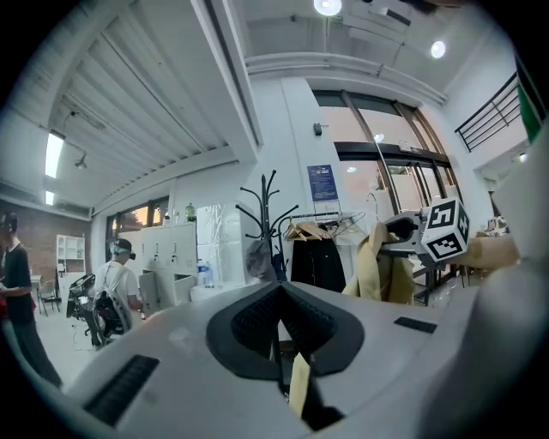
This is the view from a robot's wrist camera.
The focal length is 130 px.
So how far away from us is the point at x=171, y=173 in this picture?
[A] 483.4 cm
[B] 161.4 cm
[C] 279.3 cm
B
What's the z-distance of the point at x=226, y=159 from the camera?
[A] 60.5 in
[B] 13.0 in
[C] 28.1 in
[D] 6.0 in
A
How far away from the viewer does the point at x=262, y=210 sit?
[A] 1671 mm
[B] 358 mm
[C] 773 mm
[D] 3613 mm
C
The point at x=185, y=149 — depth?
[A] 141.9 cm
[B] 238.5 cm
A
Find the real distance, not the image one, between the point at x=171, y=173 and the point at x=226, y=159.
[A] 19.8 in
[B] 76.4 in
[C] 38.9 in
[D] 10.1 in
C
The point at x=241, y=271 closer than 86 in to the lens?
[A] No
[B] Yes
B
